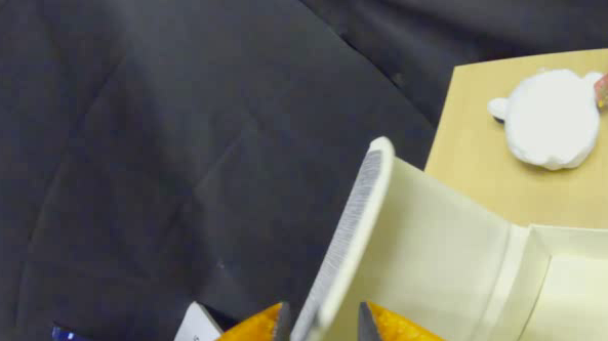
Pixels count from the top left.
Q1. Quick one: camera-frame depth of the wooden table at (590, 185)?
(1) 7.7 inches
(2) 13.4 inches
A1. (2) 13.4 inches

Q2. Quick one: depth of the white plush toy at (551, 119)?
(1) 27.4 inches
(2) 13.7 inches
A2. (2) 13.7 inches

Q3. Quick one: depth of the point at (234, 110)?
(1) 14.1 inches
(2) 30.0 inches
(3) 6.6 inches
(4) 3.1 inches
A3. (2) 30.0 inches

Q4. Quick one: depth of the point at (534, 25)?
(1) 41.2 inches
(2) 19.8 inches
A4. (2) 19.8 inches

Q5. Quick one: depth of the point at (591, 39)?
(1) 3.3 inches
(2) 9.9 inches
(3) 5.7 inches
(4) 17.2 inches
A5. (4) 17.2 inches

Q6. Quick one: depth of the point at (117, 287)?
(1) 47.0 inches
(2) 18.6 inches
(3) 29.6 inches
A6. (3) 29.6 inches

